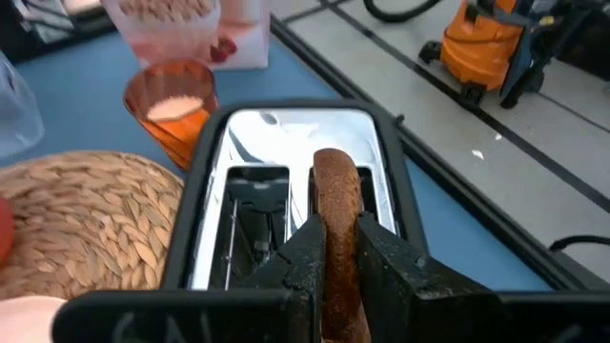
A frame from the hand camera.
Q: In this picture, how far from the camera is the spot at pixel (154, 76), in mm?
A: 318 millimeters
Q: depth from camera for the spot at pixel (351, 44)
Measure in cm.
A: 175 centimeters
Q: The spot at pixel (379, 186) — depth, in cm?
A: 16 centimeters
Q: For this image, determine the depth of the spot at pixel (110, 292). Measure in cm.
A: 3 centimeters
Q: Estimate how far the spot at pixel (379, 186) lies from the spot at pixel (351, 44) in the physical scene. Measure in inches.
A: 70 inches
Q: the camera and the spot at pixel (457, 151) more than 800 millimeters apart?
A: yep
